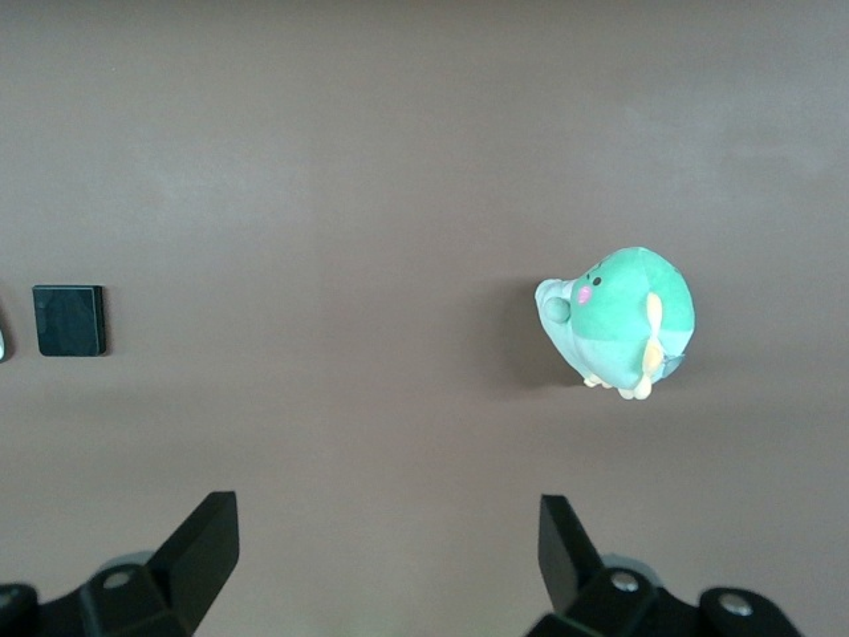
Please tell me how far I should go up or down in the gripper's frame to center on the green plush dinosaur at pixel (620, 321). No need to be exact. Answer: up by 3 cm
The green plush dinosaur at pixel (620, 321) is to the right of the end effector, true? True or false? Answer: true
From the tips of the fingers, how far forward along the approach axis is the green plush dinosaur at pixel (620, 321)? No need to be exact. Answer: ~27 cm
